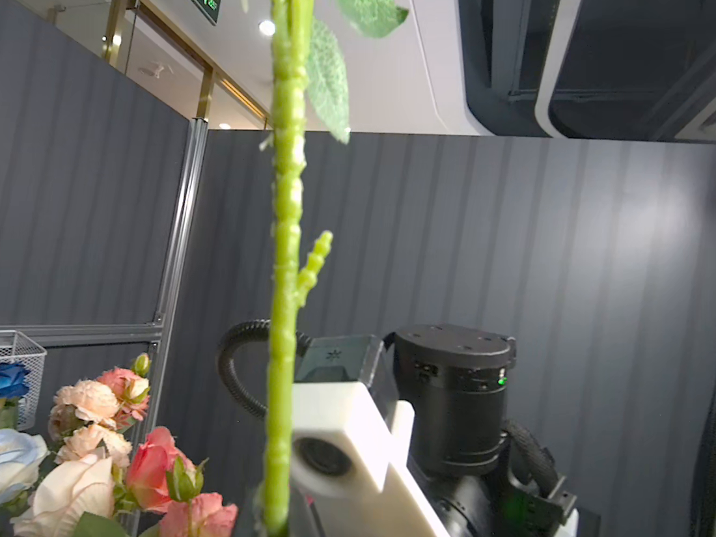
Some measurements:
Pixel (271, 536) — depth in cm? Spell it out.
Eight centimetres.

Give me the range from the camera to pixel (571, 220). [cm] Spell it out.
Eighty-two centimetres.

I'd like the distance from the camera to pixel (10, 331). [cm] Spell it out.
Sixty-one centimetres.

Estimate the camera's range to pixel (532, 461). [cm] Spell it out.
Twenty-eight centimetres.

So how far away from us is pixel (109, 79) in this picture in cm? Spell it out.
Seventy-five centimetres.

At what distance from the camera does pixel (554, 228) appear in cm? Spell it out.
Eighty-two centimetres.

Could you estimate how far pixel (420, 161) is from the camera in cm? Spell it out.
Eighty-eight centimetres.

